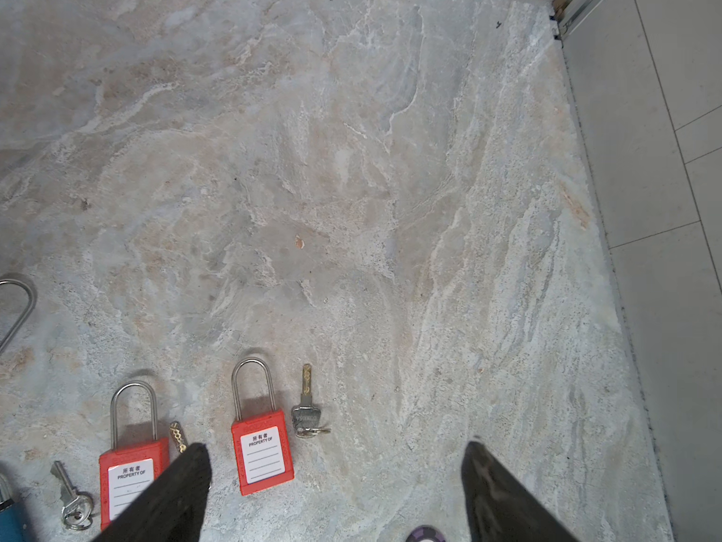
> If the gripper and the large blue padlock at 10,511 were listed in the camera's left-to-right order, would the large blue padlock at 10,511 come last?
no
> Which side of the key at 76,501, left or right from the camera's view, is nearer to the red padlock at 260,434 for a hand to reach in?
right
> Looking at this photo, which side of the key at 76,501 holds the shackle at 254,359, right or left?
right
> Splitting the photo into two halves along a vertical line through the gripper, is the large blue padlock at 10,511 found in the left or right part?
left
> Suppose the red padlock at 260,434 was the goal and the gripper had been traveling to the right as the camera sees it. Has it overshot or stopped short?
overshot
